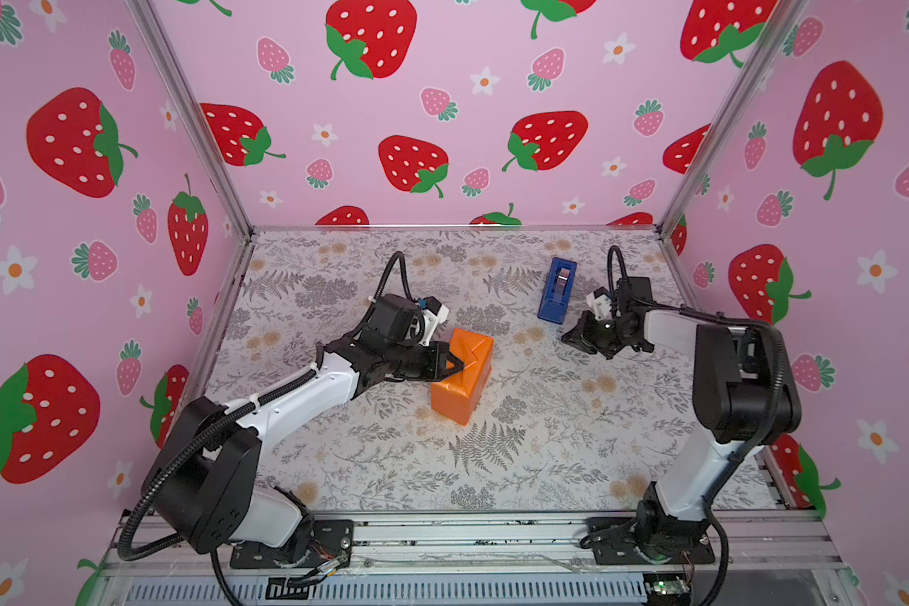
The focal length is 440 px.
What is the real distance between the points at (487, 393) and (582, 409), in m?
0.20
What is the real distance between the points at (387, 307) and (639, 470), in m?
0.59
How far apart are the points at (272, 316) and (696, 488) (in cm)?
89.2
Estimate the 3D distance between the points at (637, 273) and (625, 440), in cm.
45.3
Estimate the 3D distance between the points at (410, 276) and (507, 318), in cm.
27.2
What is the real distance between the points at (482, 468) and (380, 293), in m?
0.41
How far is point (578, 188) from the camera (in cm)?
118.4
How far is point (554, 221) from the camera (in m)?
1.28
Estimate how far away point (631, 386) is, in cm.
94.1
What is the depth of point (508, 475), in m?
0.83
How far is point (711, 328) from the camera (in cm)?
54.8
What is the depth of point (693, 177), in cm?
112.3
